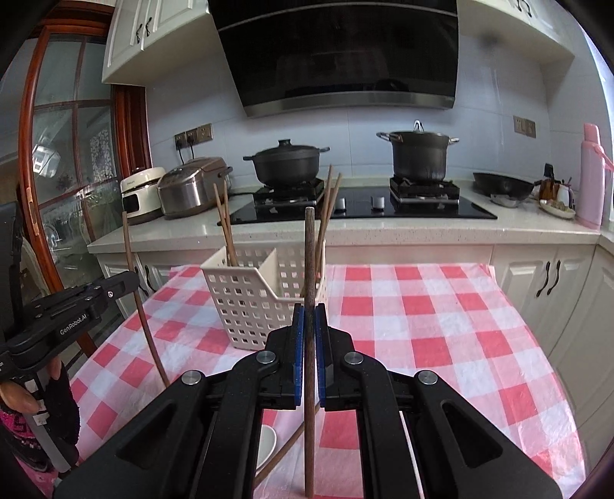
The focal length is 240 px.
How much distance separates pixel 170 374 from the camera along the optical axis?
0.29 meters

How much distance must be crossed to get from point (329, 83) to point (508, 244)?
0.84 meters

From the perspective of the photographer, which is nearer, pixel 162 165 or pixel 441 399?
pixel 441 399

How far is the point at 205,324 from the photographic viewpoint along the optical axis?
40.2 centimetres

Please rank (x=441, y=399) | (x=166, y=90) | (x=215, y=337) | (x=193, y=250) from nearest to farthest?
(x=441, y=399)
(x=215, y=337)
(x=193, y=250)
(x=166, y=90)

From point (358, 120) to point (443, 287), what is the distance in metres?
0.83

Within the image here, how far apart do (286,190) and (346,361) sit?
725 millimetres

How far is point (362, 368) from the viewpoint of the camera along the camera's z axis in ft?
0.24

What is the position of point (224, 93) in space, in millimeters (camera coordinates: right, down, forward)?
(-423, -809, 940)

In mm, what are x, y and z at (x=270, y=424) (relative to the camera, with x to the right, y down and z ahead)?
(-44, 198, 221)

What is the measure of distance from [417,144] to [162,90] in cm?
140.3

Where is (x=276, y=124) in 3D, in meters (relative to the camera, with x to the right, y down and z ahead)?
(-0.152, -0.606, 0.988)

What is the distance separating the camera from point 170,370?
0.963ft

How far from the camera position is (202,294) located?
499 millimetres

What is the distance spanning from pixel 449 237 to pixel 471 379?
33.7cm

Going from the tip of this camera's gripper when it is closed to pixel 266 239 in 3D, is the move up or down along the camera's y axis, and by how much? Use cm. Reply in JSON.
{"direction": "up", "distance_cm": 7.0}

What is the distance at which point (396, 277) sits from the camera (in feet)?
1.60

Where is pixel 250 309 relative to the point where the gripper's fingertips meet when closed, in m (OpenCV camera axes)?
(-0.076, 0.035, 0.164)

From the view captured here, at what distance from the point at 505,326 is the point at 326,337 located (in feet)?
1.29

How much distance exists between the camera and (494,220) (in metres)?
0.49

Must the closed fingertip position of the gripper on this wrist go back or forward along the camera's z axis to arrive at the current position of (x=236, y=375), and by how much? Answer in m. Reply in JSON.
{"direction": "back", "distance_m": 0.060}

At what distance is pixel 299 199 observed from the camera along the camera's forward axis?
29.48 inches

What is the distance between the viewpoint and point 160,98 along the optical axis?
97.7 centimetres

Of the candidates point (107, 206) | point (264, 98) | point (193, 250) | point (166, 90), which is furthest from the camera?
point (107, 206)

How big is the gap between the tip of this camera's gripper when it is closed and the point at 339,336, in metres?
0.04

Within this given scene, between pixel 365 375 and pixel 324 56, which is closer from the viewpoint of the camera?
pixel 365 375

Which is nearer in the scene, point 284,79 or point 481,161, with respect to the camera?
point 284,79
